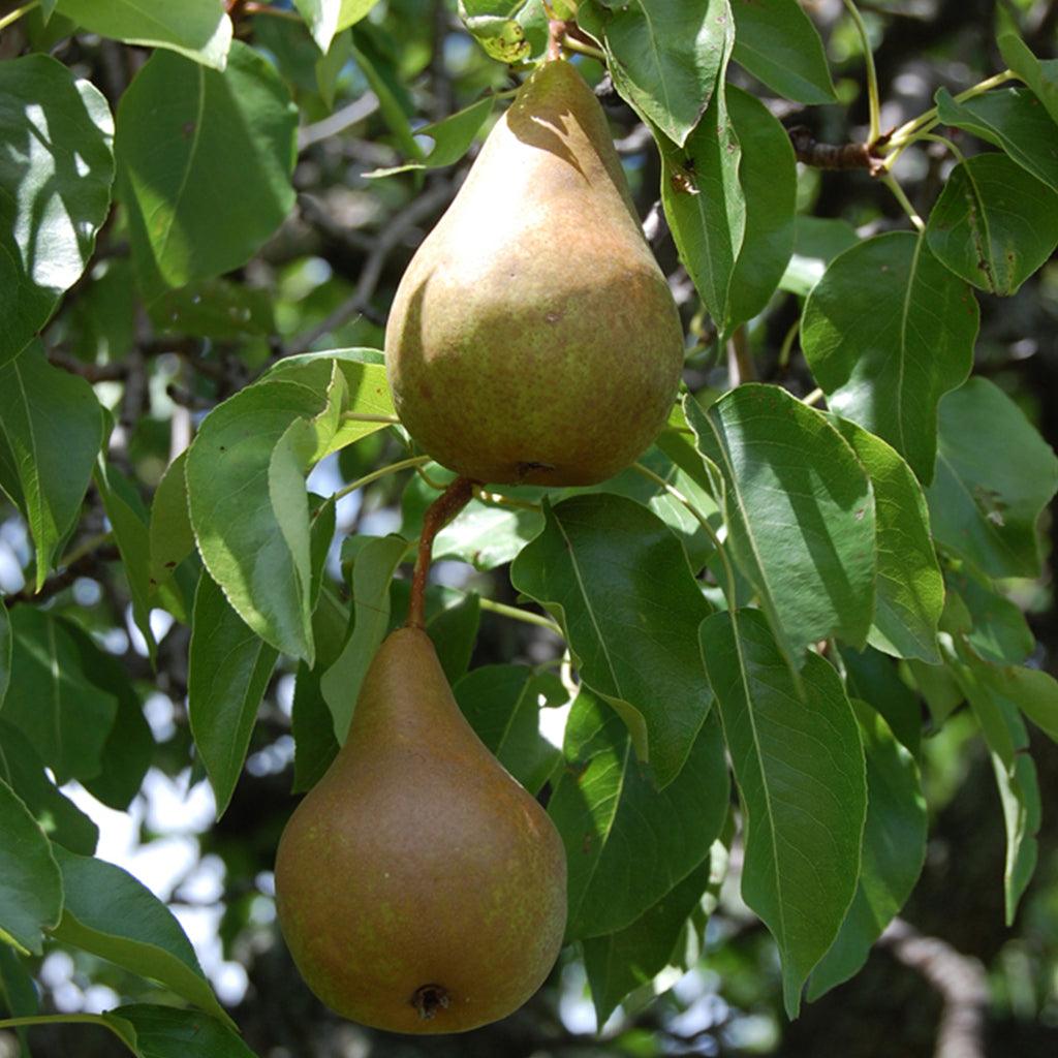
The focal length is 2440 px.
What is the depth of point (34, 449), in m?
0.638
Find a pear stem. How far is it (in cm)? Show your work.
Pixel: (427, 542)
Opposite edges: (407, 625), (457, 477)
Apparent size = √((457 − 407)² + (625 − 477)²) = 156 px
Physical size ≈ 3.9 cm
Depth = focal length × physical size ÷ apparent size = 2440 × 3.9 ÷ 156 = 61.0 cm
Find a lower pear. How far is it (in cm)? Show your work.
Pixel: (417, 863)
Opposite edges: (393, 633), (437, 1030)
Apparent size = √((437 − 393)² + (1030 − 633)²) = 399 px
Physical size ≈ 9.2 cm
Depth = focal length × physical size ÷ apparent size = 2440 × 9.2 ÷ 399 = 56.3 cm
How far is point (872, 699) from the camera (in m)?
0.772
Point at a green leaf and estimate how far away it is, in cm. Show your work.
Pixel: (789, 787)
Opposite edges: (760, 613), (796, 1013)
Apparent size = √((796 − 760)² + (1013 − 613)²) = 402 px
Physical size ≈ 9.5 cm
Depth = focal length × physical size ÷ apparent size = 2440 × 9.5 ÷ 402 = 57.7 cm
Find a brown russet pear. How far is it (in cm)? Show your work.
Pixel: (537, 307)
Opposite edges: (522, 481), (557, 59)
Apparent size = √((557 − 522)² + (481 − 59)²) = 423 px
Physical size ≈ 9.6 cm
Depth = focal length × physical size ÷ apparent size = 2440 × 9.6 ÷ 423 = 55.4 cm
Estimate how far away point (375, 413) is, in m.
0.608
